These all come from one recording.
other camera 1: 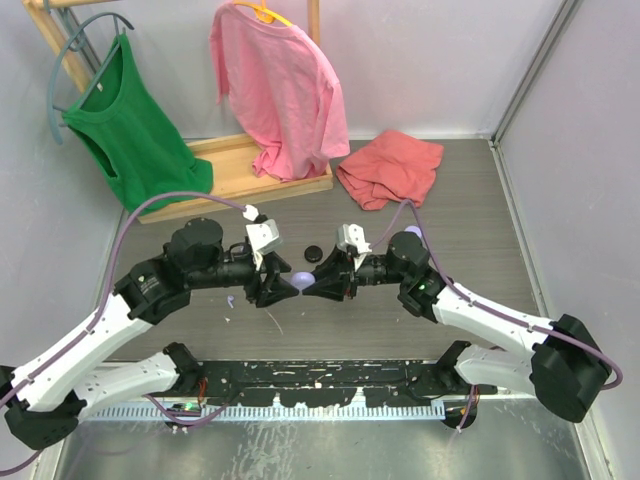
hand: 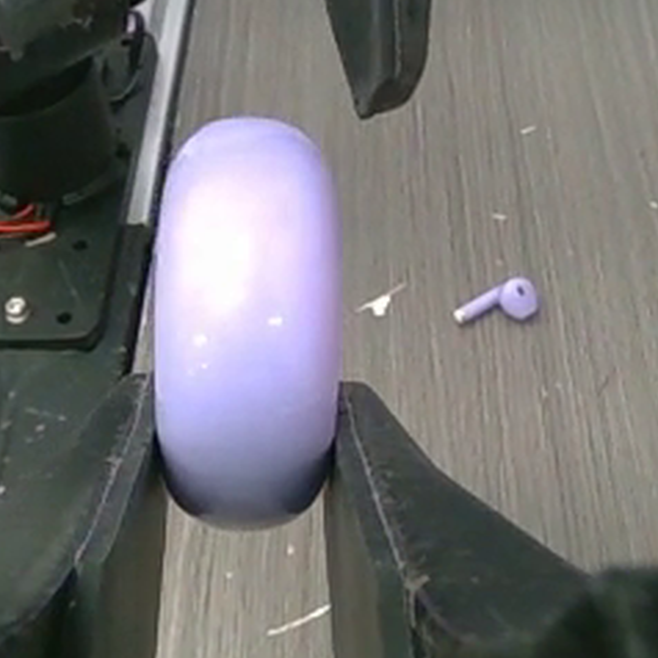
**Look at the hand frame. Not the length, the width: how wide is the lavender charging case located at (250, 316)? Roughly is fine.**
2 centimetres

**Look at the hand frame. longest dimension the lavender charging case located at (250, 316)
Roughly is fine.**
5 centimetres

